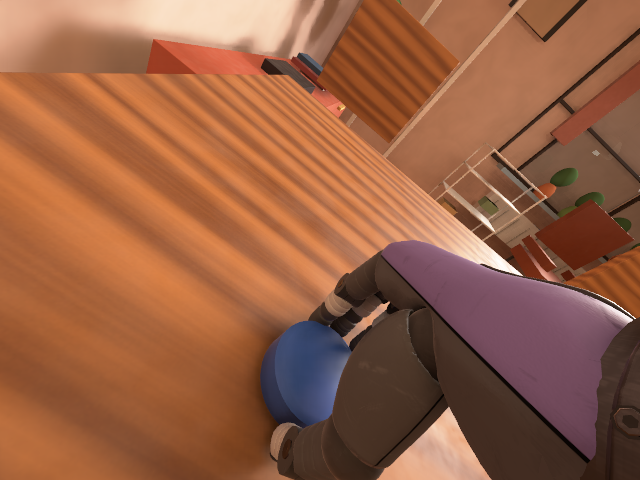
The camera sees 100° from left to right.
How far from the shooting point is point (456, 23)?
2.956 m

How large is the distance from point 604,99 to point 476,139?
118.0 cm

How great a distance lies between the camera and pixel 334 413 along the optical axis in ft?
0.288

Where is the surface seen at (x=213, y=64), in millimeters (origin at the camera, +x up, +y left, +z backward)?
(657, 399, -1000)

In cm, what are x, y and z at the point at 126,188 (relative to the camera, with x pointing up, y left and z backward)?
(3.5, 13.2, -18.2)

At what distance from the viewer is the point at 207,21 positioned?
1.316 meters

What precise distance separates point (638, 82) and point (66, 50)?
14.860 feet

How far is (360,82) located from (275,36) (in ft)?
4.472

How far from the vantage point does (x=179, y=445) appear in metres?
0.116

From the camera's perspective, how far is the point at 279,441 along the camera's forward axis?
0.399 feet

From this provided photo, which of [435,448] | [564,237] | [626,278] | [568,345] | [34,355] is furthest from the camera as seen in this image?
[564,237]

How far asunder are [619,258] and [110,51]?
2.251 m

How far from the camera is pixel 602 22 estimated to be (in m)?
2.678

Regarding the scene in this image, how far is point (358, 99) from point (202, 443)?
120.1 cm

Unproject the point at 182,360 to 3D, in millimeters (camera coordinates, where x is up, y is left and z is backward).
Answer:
(-62, 70, -137)

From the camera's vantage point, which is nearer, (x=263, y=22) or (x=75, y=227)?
(x=75, y=227)

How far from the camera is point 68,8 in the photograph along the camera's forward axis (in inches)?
31.81

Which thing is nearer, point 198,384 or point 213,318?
point 198,384

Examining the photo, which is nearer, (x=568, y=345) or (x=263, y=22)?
(x=568, y=345)

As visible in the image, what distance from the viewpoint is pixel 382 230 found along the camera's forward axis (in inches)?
15.14

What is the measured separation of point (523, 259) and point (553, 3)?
8.345 ft

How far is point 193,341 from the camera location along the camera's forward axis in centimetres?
14.5

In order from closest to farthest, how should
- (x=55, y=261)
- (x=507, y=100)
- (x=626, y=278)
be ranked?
(x=55, y=261) < (x=626, y=278) < (x=507, y=100)
